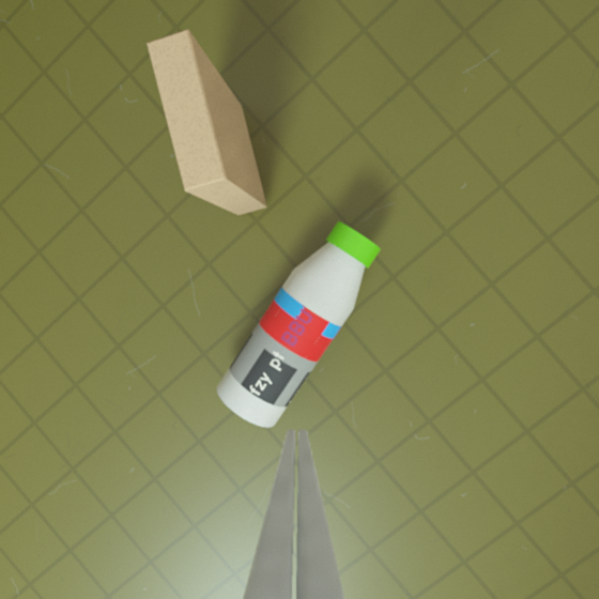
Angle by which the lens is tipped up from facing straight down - 8°
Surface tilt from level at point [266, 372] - 1°
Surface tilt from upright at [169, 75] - 90°
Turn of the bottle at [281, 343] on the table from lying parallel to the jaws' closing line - 58°
